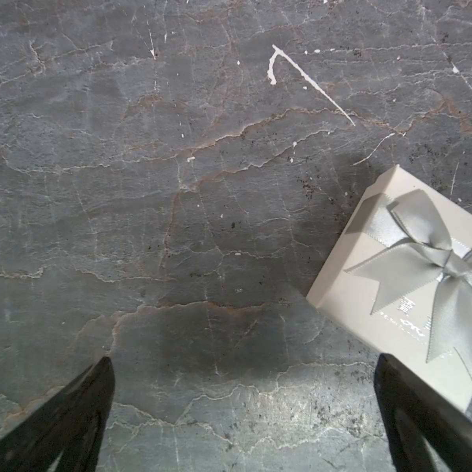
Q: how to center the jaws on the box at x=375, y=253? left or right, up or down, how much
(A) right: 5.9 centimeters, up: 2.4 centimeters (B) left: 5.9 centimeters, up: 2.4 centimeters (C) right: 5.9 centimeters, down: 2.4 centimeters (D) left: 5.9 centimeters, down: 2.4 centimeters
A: (A) right: 5.9 centimeters, up: 2.4 centimeters
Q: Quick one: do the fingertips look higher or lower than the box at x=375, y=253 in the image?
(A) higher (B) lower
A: (B) lower
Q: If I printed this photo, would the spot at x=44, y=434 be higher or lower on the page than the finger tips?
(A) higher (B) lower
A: (B) lower
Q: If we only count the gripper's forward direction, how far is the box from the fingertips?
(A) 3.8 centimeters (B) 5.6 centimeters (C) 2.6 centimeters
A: (A) 3.8 centimeters
